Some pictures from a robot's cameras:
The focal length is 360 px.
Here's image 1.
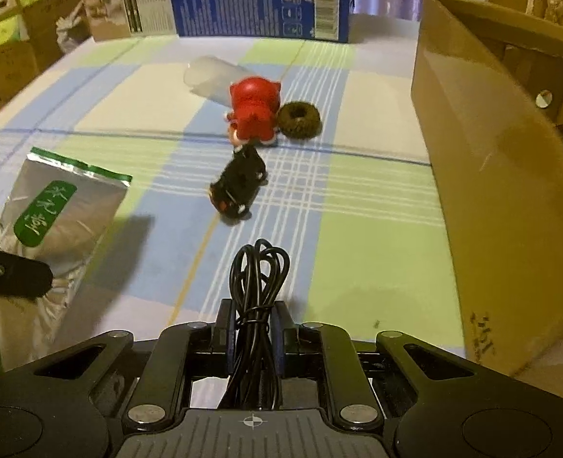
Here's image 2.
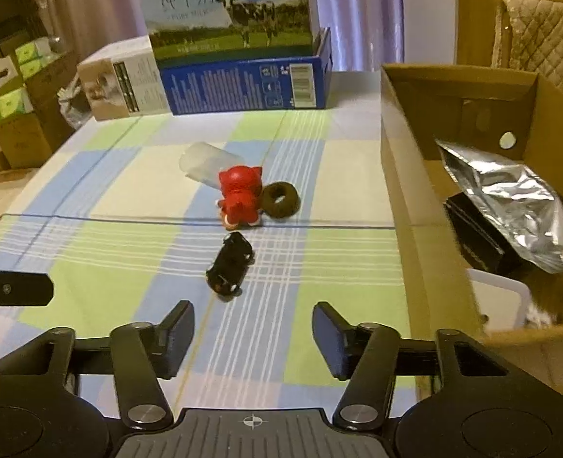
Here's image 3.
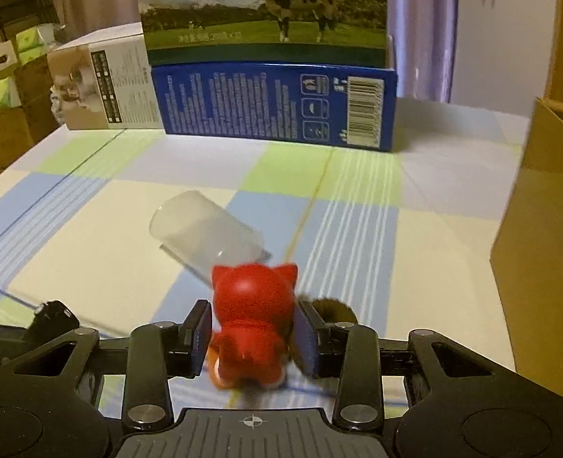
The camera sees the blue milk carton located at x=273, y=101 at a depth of 0.36 metres.
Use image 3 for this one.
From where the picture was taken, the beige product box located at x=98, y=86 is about 0.41 metres away.
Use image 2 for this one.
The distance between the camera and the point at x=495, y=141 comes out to 0.39 metres.
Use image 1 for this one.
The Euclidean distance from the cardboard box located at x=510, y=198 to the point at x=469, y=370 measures 0.11 metres.
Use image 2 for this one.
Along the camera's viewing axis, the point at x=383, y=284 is 0.31 metres out.
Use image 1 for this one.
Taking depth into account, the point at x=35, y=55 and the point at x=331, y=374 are 1.21 metres apart.
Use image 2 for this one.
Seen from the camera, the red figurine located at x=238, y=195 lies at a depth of 0.37 metres.
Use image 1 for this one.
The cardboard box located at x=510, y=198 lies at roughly 0.14 metres from the camera.
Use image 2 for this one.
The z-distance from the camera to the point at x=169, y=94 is 0.58 metres.
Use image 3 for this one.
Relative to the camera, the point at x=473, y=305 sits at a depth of 0.21 metres.
